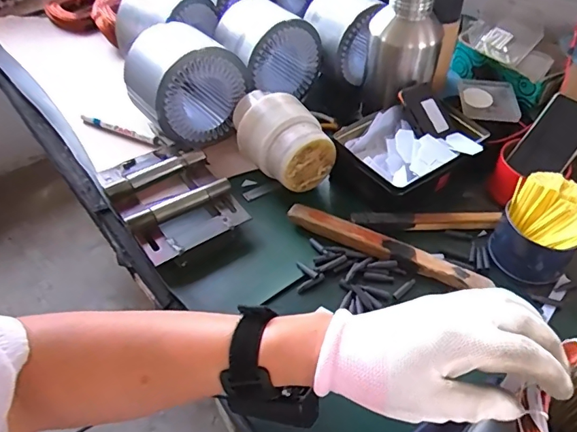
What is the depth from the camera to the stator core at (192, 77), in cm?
71.2
